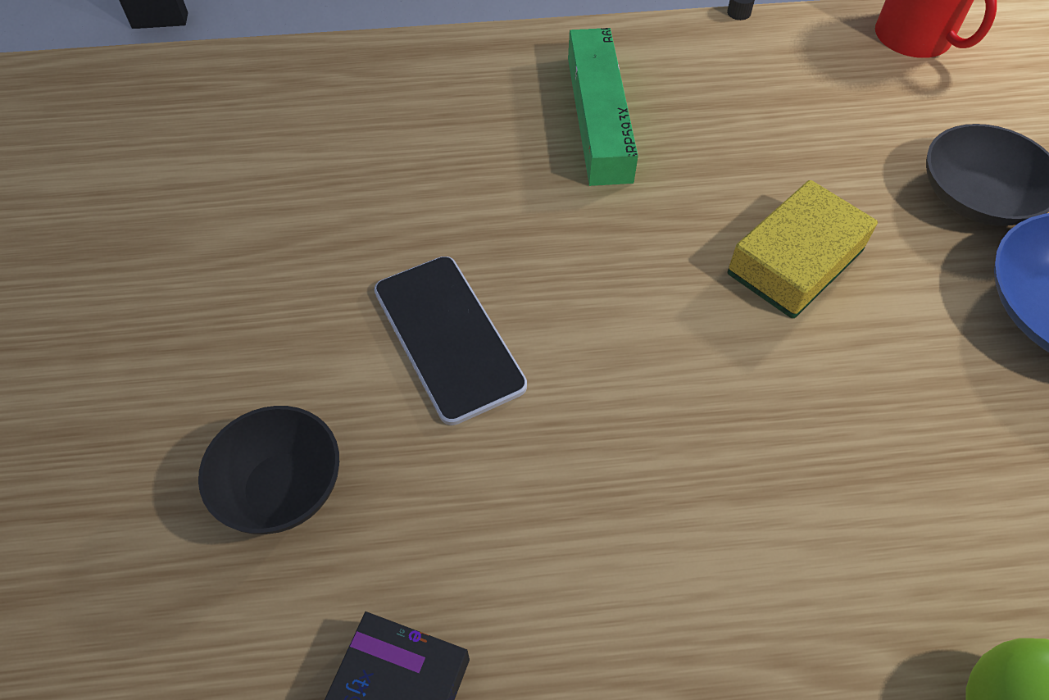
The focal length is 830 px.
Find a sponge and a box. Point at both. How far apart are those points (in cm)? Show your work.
Sponge: at (801, 247), depth ≈ 69.9 cm
Box: at (601, 108), depth ≈ 79.6 cm
Offset in the image plane ≈ 21.4 cm
Depth offset = 79.6 − 69.9 = 9.7 cm
Total distance = √(offset in the image plane² + depth offset²) = √(21.4² + 9.7²) = 23.5 cm
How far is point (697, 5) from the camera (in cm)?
195.9
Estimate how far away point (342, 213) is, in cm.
77.2
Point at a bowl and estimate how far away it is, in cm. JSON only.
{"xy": [989, 174], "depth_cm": 79.4}
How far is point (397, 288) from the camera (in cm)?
71.4
